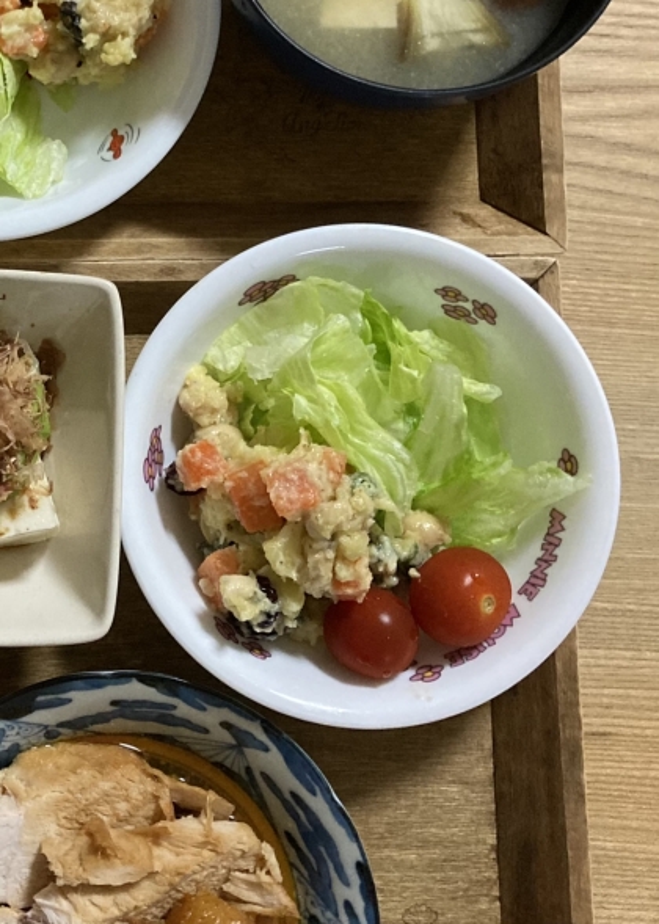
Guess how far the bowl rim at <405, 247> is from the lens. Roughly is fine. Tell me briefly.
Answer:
About 17 inches from the camera.
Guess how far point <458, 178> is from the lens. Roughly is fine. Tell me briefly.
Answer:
About 18 inches from the camera.
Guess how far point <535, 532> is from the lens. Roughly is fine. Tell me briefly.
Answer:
About 17 inches from the camera.
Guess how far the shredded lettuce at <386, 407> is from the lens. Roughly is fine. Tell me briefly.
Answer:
About 18 inches from the camera.
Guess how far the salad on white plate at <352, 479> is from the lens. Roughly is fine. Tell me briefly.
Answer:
About 17 inches from the camera.
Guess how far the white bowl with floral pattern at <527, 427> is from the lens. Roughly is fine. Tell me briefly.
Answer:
About 18 inches from the camera.
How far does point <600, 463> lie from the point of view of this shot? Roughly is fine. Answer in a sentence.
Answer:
I'd estimate 17 inches.
